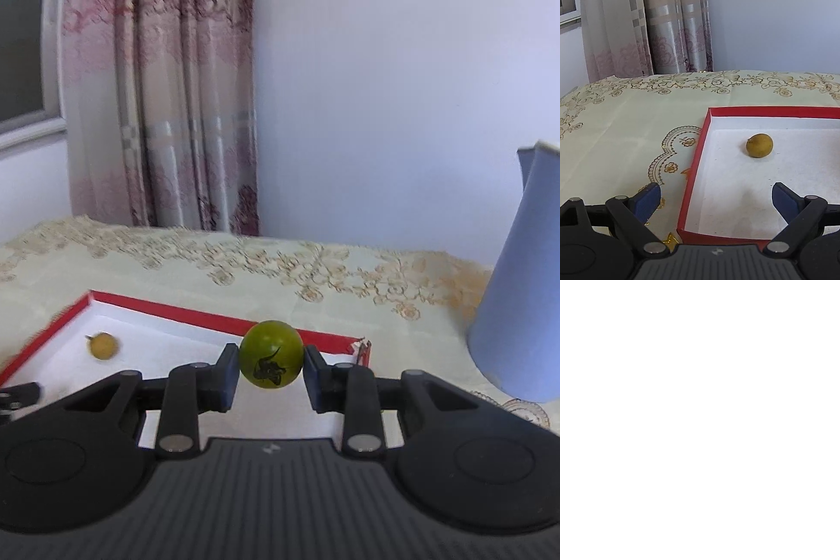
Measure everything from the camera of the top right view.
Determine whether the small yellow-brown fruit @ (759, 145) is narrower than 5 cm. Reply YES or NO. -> YES
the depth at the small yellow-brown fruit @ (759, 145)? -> It's roughly 23.5 cm from the lens.
